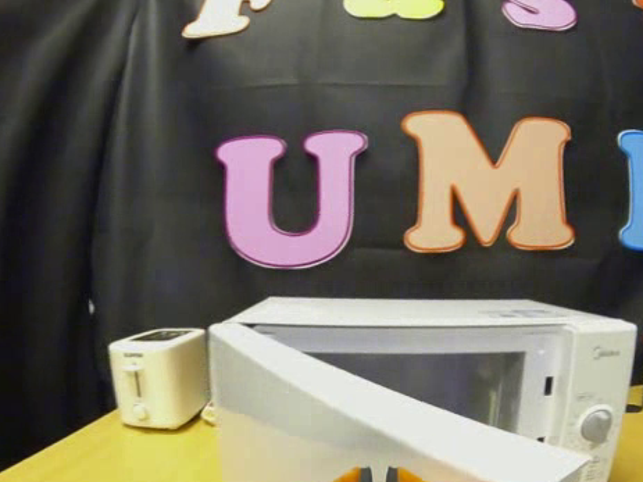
Can you tell how much farther the camera is from pixel <284, 50> than from the white toaster located at <159, 378>? Answer: 24.9 centimetres.
What's the length of the vector from the white toaster located at <159, 378> to pixel <6, 311>? Answer: 31.8 centimetres.
Which one is more in the foreground, pixel <210, 295> or pixel <6, 311>? Answer: Pixel <6, 311>.
